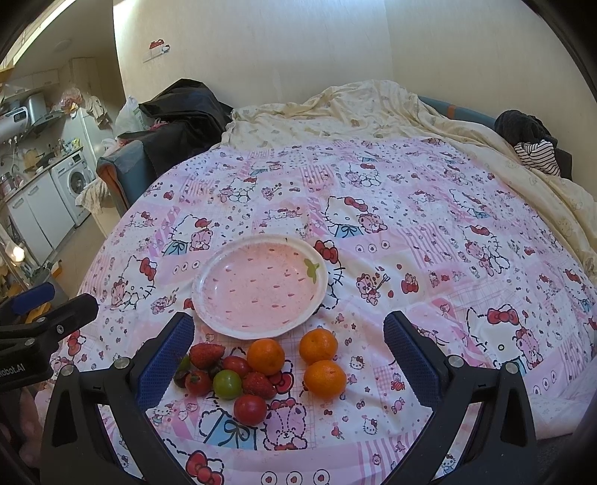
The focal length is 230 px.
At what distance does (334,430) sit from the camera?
0.532ft

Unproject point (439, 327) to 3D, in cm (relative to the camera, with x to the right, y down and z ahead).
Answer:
(18.4, 9.7, 22.8)

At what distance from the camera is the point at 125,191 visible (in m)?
0.502

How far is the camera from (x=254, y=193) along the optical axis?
0.551 metres

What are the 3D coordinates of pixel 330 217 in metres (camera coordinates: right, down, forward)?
(0.078, -0.059, 0.437)

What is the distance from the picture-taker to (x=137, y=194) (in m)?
0.545

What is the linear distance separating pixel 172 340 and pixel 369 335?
22.4 centimetres

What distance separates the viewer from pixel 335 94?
1.179m

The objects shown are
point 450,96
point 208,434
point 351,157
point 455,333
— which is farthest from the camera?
point 450,96

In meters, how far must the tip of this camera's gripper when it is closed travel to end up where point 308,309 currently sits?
0.160

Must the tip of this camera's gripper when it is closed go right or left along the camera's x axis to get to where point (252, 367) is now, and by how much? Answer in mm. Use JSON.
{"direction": "left", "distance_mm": 41}

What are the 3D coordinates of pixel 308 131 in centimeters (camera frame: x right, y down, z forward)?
(9.2, -55.6, 100.1)

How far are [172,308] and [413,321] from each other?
338 millimetres

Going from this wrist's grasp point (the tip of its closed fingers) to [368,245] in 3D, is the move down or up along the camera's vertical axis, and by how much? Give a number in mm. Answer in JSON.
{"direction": "up", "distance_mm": 41}

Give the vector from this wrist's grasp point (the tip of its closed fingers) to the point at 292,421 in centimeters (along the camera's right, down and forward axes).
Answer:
(0.2, 13.4, 5.0)

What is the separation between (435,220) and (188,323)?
443mm

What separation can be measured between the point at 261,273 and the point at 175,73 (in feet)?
5.347

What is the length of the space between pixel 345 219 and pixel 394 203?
0.409 ft

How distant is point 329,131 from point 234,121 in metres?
0.641

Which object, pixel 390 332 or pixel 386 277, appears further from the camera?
pixel 386 277

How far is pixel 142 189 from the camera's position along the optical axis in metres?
0.571

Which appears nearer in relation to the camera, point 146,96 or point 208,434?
point 208,434

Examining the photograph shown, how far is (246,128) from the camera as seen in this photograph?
1.140 meters

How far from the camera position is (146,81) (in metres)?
1.083

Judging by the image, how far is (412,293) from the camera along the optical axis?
0.288 metres

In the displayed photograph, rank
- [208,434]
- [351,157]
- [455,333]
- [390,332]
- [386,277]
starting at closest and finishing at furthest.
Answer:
[390,332] < [208,434] < [455,333] < [386,277] < [351,157]

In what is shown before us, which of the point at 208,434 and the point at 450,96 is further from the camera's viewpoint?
the point at 450,96
